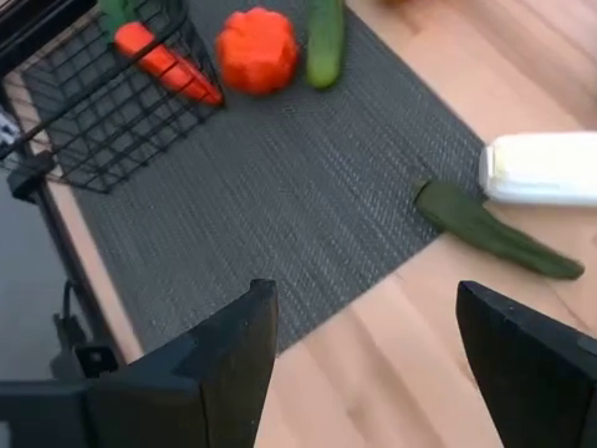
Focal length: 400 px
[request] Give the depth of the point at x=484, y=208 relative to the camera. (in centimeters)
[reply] 30.3 cm
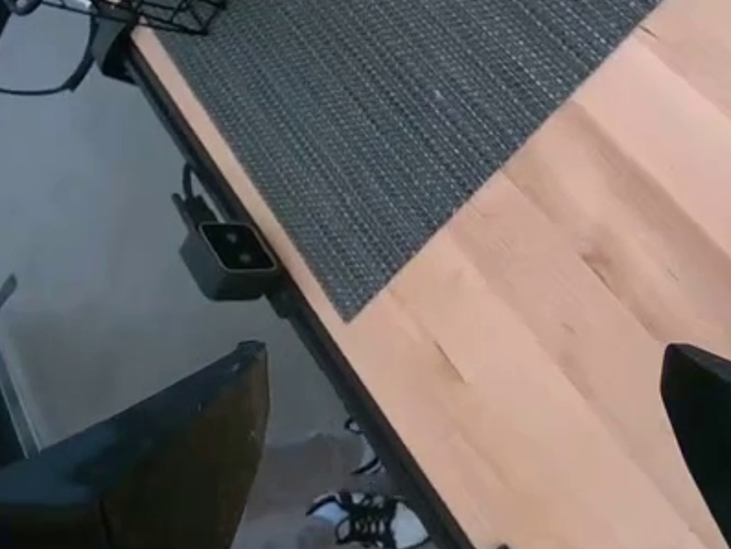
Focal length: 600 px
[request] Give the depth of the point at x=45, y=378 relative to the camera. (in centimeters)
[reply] 210.6 cm
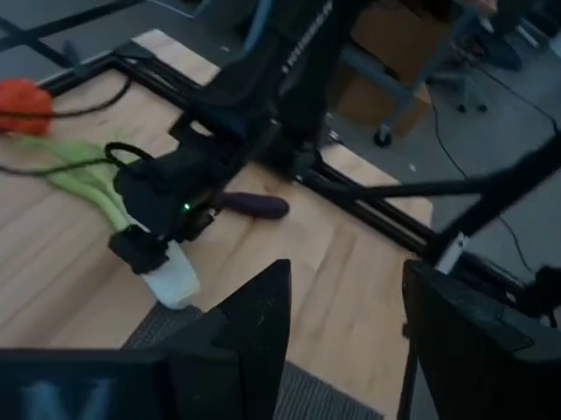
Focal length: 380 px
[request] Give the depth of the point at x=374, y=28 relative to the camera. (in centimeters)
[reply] 219.9 cm
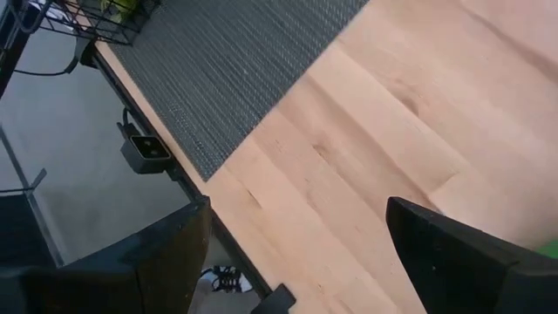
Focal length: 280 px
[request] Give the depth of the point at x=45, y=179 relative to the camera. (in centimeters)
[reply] 197.5 cm
